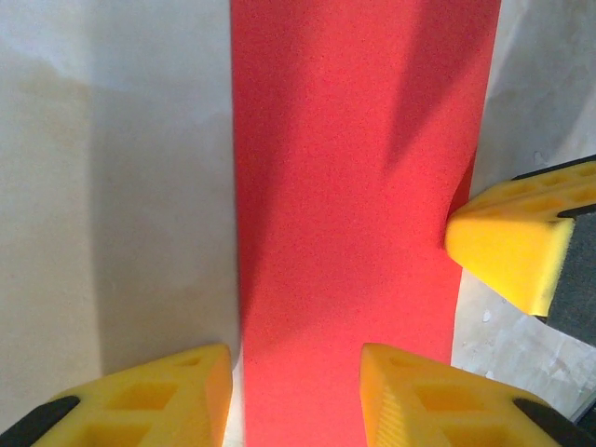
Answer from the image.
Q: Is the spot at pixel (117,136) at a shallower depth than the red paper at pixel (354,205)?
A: yes
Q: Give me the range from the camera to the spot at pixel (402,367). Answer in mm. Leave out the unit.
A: 77
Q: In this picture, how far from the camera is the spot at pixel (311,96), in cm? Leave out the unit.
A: 9.2
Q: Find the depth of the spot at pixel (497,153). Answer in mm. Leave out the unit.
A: 149
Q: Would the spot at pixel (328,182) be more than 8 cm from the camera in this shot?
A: yes
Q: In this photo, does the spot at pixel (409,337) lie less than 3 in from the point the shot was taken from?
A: no
